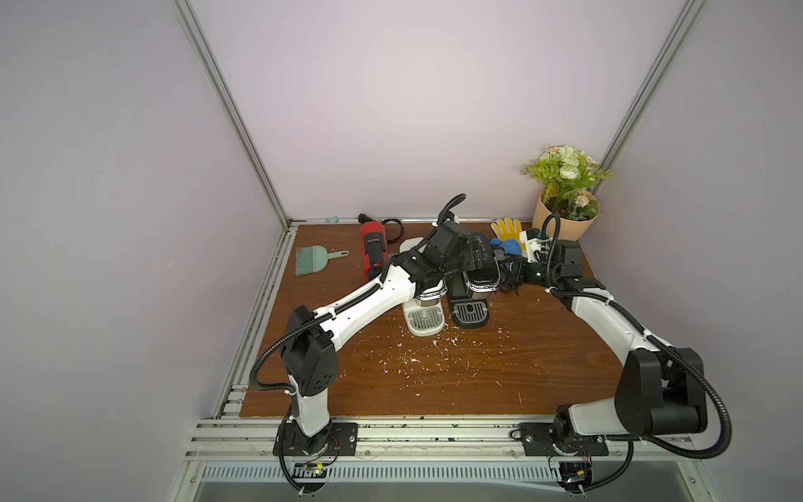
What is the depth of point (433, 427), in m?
0.779
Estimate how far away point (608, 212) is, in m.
1.043
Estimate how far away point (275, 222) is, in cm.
123.2
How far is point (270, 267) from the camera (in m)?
1.160
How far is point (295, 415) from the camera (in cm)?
58.6
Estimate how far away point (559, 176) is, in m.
0.943
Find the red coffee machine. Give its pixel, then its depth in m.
(374, 239), 0.913 m
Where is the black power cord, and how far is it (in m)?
(361, 218), 1.242 m
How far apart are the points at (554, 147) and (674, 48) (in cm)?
34.0
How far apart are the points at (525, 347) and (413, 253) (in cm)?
53.1
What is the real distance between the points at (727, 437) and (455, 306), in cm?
64.0
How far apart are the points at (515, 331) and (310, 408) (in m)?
0.628
